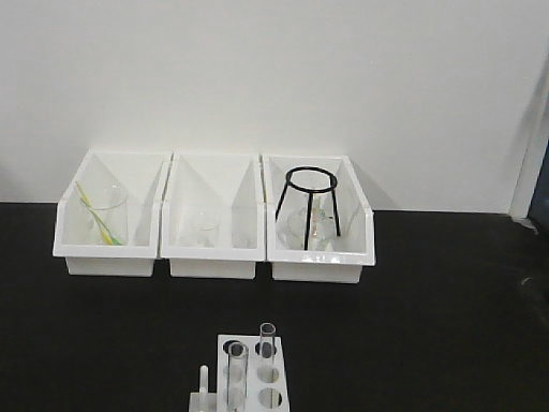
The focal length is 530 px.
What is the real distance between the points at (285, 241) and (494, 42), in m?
0.472
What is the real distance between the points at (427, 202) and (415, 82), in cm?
23.9
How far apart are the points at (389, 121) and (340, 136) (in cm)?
8.8
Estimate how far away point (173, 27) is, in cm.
87.1
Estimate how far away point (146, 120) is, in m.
0.939
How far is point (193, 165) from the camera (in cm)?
95.9
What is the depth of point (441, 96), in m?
0.906
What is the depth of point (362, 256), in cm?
76.7
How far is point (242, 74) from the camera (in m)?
0.895
